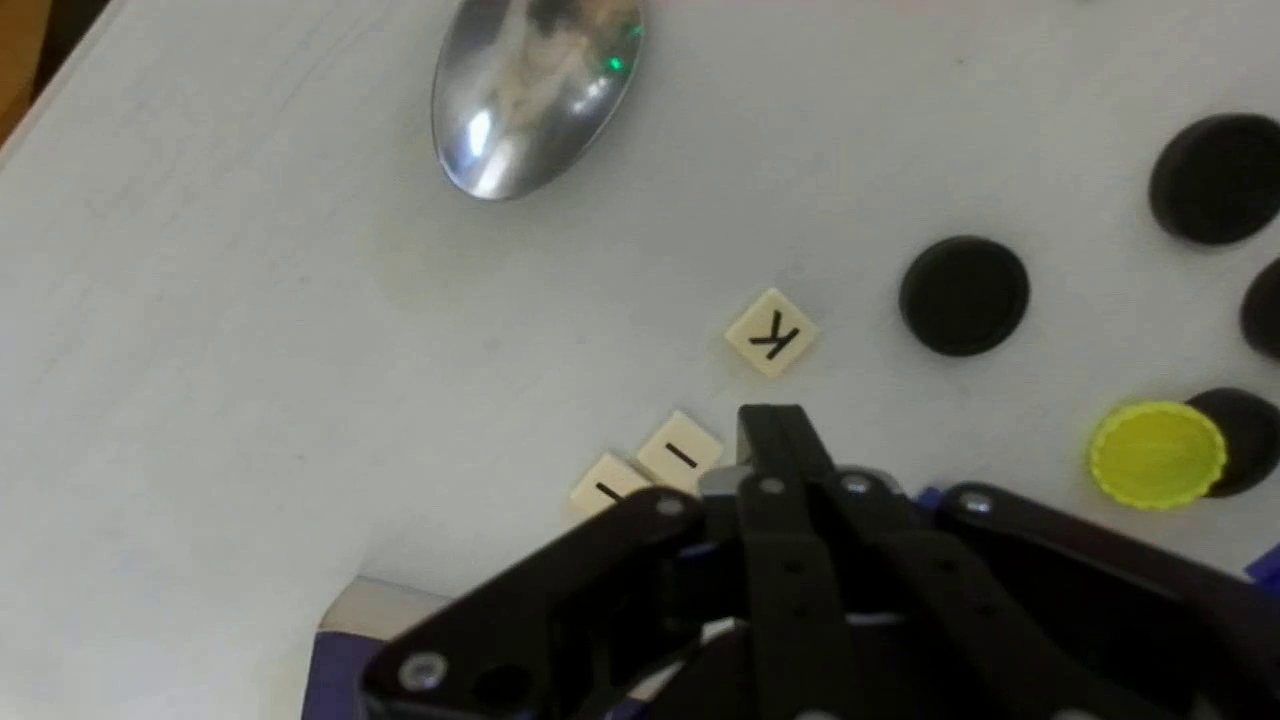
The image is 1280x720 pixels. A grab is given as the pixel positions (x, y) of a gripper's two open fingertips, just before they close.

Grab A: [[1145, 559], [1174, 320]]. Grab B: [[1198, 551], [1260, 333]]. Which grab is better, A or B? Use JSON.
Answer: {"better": "A", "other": "slips"}

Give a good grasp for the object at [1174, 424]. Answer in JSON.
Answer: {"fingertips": [[1073, 517], [1218, 372]]}

